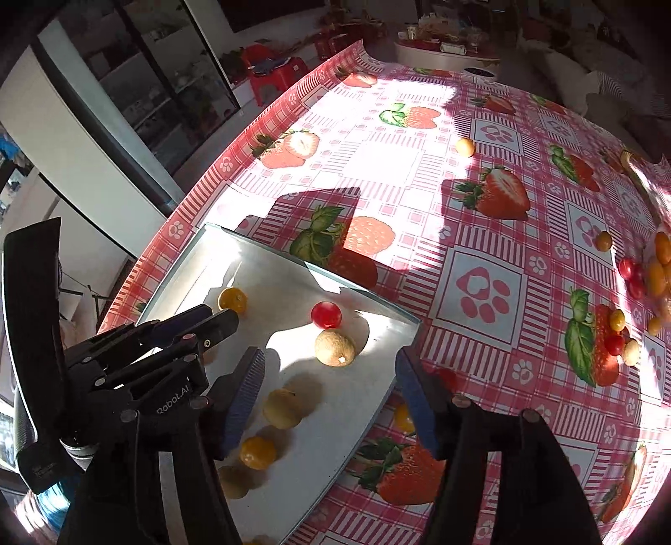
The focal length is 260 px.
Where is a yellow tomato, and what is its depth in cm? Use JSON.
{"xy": [234, 299], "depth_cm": 19.8}
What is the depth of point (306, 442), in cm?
15.4
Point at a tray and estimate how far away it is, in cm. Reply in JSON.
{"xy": [343, 400], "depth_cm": 16.2}
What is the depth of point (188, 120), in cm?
131.3
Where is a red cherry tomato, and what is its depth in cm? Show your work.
Pixel: (325, 315)
Edge pixels: (310, 315), (341, 315)
Span in the image = 341 − 310 = 31 px
True span ≈ 2.1 cm
Distance = focal length × true span / span in the image = 260 × 2.1 / 31 = 17.6 cm
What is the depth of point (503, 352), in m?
0.151
